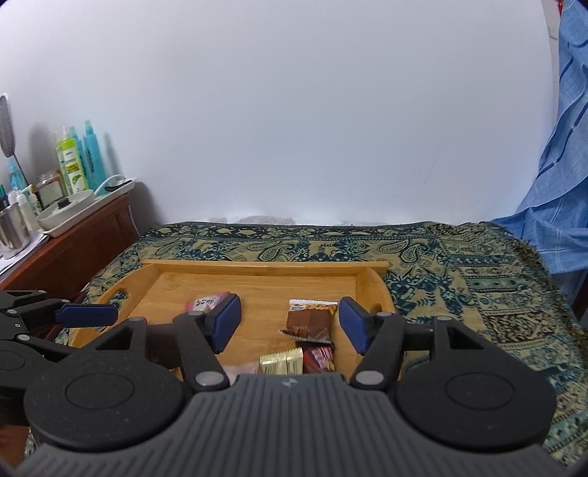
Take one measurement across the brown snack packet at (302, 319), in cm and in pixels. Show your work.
Physical size ≈ 4.8 cm
Endpoints: (287, 318), (332, 323)
Size in pixels = √((332 − 287)² + (323 − 318)²) = 45 px
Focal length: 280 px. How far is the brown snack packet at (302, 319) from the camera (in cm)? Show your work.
Depth = focal length × physical size ÷ size in pixels = 280 × 4.8 ÷ 45 = 29.9 cm
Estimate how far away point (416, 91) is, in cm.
42.8
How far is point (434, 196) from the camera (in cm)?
51.7
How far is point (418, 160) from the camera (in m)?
0.492
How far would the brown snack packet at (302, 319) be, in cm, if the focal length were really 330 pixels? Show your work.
Depth = focal length × physical size ÷ size in pixels = 330 × 4.8 ÷ 45 = 35.2 cm
